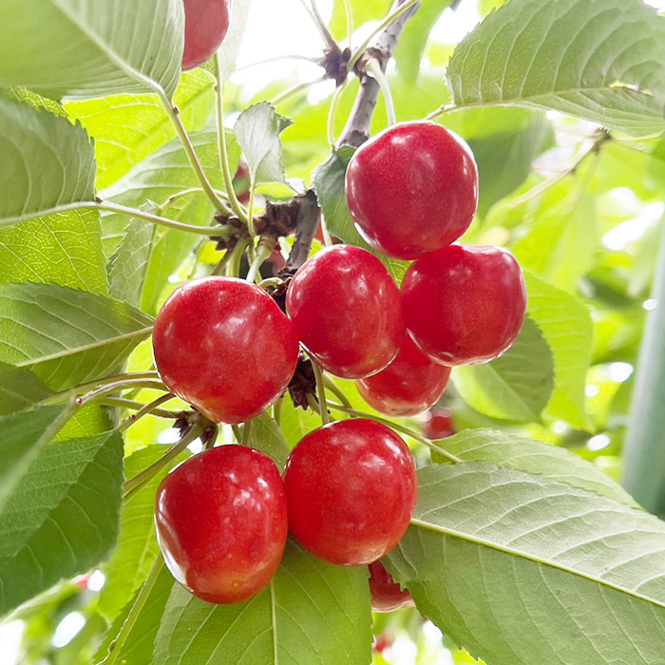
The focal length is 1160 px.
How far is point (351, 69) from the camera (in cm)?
24.7
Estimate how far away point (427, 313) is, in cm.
18.9
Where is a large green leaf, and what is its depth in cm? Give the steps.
Position in the image: (275, 619)
Edges: (155, 640), (368, 606)
Size in the image = √((368 - 155)² + (640 - 606)²) = 216 px
True size ≈ 3.4 cm
Depth = focal length × true size / size in the image = 1160 × 3.4 / 216 = 18.3 cm
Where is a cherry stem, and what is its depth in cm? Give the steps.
Position in the image: (222, 144)
Edges: (215, 57), (241, 220)
Size in the image = √((241 - 215)² + (220 - 57)²) = 165 px
True size ≈ 3.0 cm
Depth = focal length × true size / size in the image = 1160 × 3.0 / 165 = 21.1 cm
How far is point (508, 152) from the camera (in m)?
0.27
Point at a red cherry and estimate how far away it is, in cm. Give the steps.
Position in the image: (223, 523)
Edges: (218, 601), (227, 446)
Size in the image = √((227 - 218)² + (601 - 446)²) = 155 px
True size ≈ 2.3 cm
Depth = focal length × true size / size in the image = 1160 × 2.3 / 155 = 17.2 cm
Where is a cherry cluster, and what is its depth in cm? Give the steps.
Position in the image: (343, 342)
Edges: (199, 597), (465, 144)
Size in the image = √((465 - 199)² + (597 - 144)²) = 525 px
True size ≈ 8.0 cm
Depth = focal length × true size / size in the image = 1160 × 8.0 / 525 = 17.7 cm
